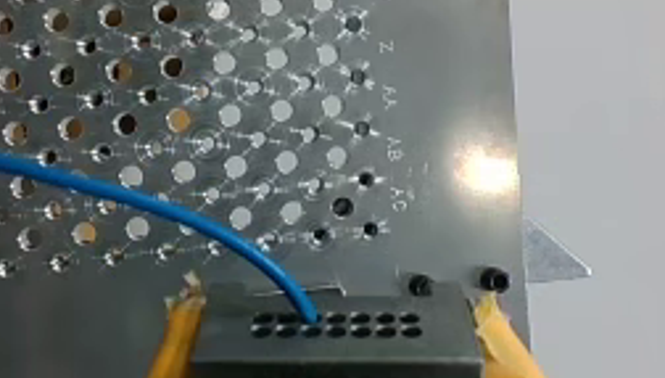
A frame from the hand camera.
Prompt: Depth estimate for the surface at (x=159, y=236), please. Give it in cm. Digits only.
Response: 30.6

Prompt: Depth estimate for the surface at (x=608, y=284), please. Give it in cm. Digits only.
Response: 34.6

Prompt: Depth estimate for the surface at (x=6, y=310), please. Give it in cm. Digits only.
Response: 30.2

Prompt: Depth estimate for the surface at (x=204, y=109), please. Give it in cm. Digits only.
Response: 30.5

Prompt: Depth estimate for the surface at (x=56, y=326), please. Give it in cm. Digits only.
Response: 30.4

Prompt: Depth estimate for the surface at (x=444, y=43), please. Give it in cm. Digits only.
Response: 31.3

